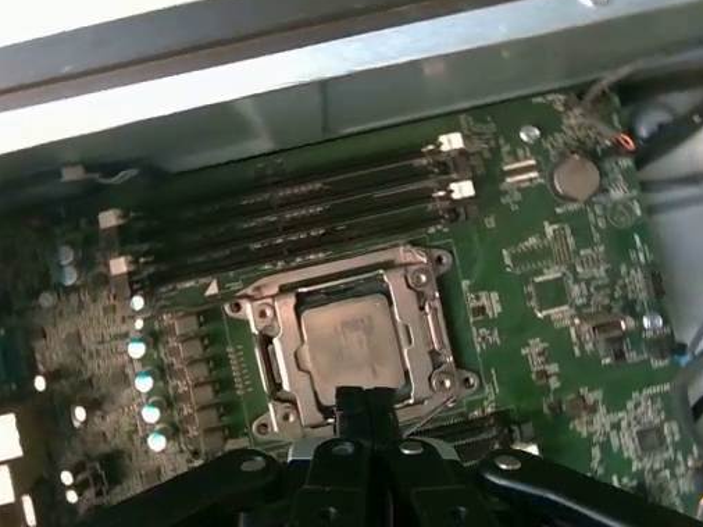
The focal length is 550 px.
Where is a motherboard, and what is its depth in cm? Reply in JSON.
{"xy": [460, 262], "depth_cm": 24.7}
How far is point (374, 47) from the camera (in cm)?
9.9
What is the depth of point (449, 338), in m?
0.246
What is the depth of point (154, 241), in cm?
24.5
